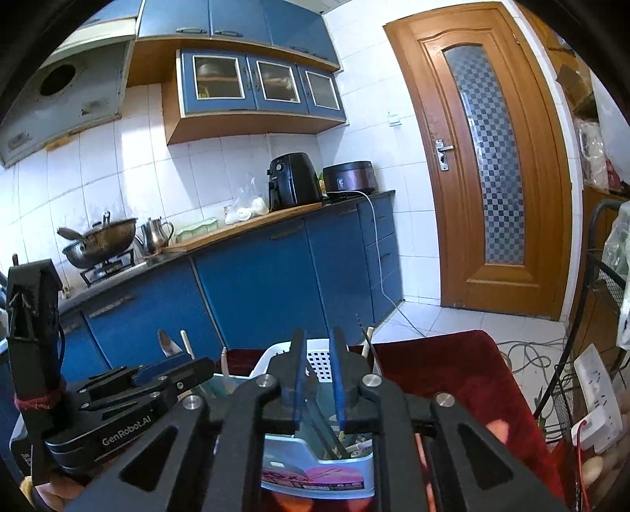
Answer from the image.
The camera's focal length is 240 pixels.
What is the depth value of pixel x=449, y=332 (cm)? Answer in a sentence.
From where the picture was taken, pixel x=449, y=332 is about 119.3cm away.
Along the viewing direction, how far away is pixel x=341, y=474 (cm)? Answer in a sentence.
Looking through the camera, pixel x=341, y=474 is about 15.2cm away.
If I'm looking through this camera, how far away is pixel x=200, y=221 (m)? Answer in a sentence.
The distance between the lens and pixel x=200, y=221 is 1.114m.
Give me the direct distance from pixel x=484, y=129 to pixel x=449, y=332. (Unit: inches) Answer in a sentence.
The actual distance between pixel x=484, y=129 and pixel x=449, y=332 is close to 45.3in.
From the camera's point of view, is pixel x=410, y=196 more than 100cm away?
Yes.
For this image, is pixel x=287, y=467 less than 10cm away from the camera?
No.
